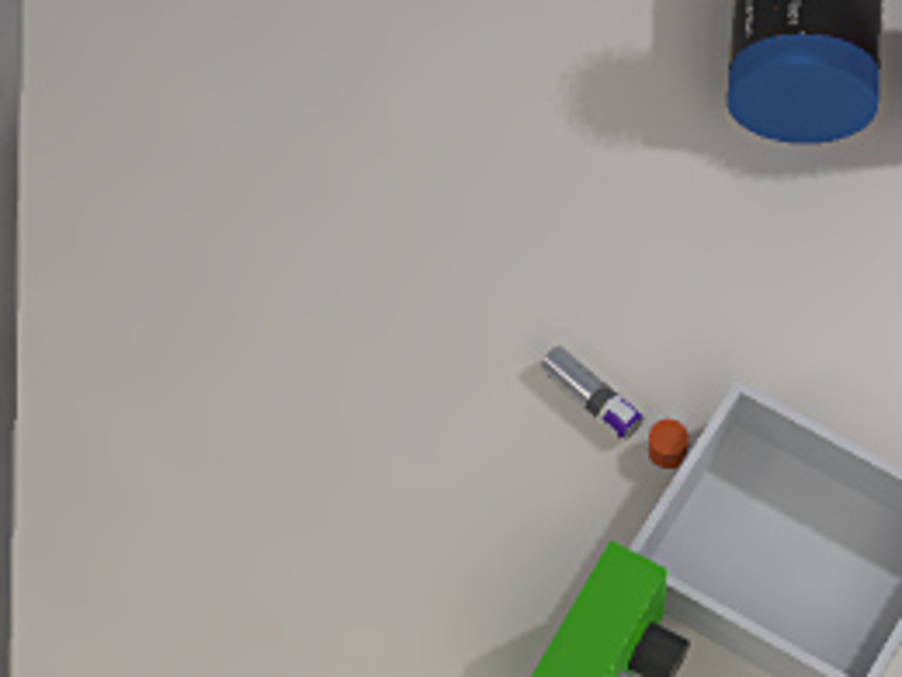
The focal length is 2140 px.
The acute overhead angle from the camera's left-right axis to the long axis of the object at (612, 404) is 45°.
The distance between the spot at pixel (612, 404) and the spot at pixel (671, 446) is 3 centimetres.
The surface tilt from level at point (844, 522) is 0°.
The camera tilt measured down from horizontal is 64°.
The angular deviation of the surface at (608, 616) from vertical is 90°.
